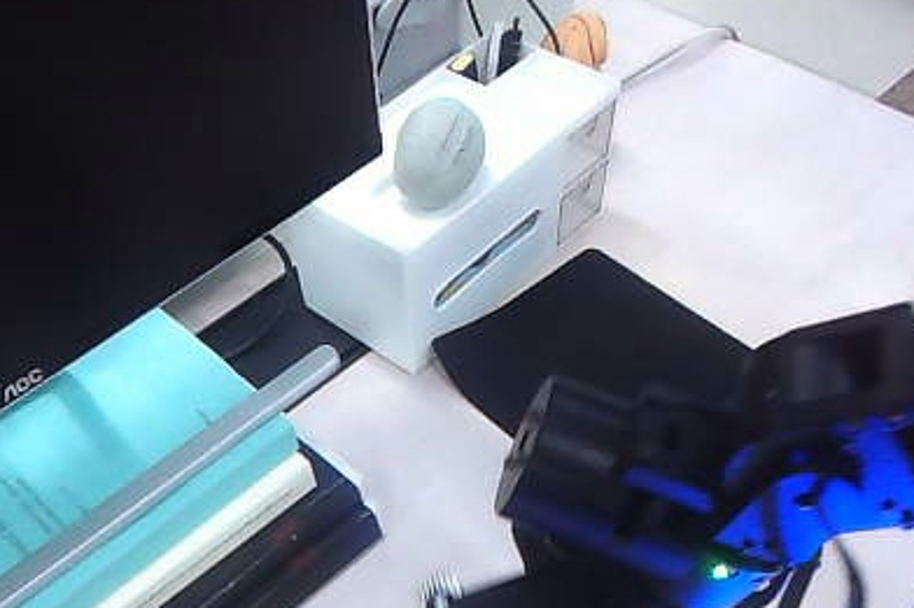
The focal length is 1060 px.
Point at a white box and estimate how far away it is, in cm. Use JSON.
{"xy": [397, 273], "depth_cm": 70.3}
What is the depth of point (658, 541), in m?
0.401
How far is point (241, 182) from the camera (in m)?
0.583
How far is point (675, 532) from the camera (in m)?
0.399
